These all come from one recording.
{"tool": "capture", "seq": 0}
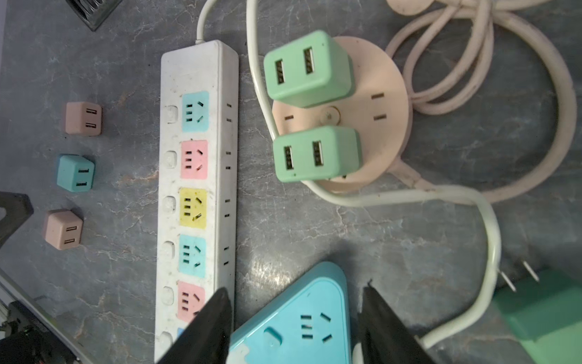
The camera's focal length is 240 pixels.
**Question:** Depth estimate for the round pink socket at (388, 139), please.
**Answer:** approximately 0.148 m

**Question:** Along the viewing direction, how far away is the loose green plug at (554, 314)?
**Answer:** approximately 0.130 m

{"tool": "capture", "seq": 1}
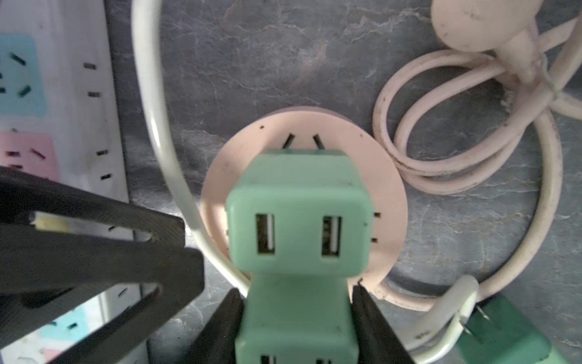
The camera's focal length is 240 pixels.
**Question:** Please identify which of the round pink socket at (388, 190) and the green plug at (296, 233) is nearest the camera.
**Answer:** the green plug

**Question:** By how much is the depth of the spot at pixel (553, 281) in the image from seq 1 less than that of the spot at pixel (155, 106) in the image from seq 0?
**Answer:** 0.142 m

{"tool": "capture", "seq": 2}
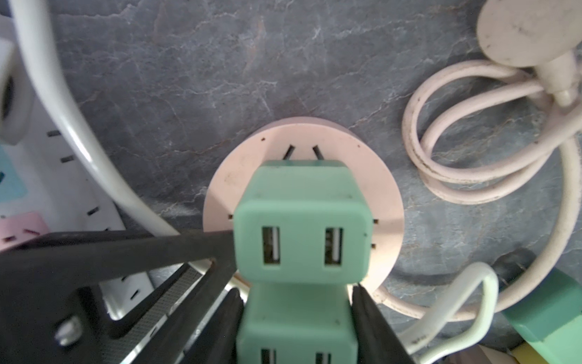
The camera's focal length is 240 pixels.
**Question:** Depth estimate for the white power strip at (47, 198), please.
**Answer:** approximately 0.120 m

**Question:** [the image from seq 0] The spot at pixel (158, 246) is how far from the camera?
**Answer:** approximately 0.245 m

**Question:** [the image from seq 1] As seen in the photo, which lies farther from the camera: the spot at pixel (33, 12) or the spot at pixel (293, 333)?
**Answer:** the spot at pixel (33, 12)

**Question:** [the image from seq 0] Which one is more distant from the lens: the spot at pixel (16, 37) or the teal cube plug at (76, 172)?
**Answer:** the spot at pixel (16, 37)

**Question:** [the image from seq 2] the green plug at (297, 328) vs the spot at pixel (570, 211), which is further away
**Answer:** the spot at pixel (570, 211)

